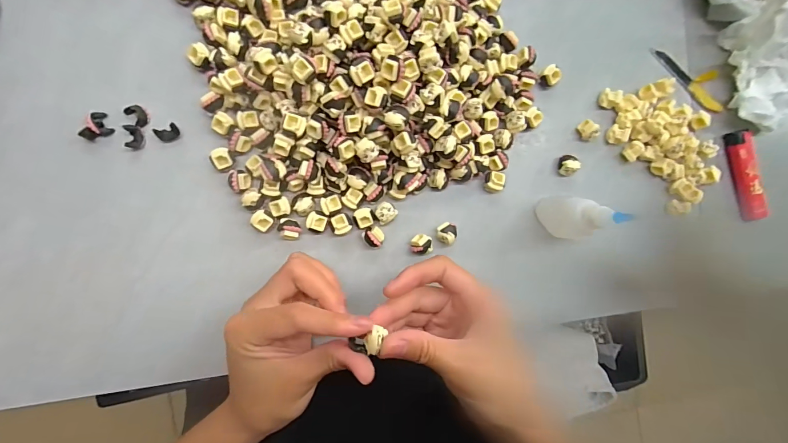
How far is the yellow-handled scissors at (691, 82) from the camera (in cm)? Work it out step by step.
Opposite edges: (657, 49), (715, 112)
True span parallel to the image plane ≈ 7.4 cm
Span in the image = √((715 − 657)² + (112 − 49)²) = 86 px
Focal length ≈ 370 px
Depth = focal length × true span / span in the image = 370 × 7.4 / 86 = 31.8 cm
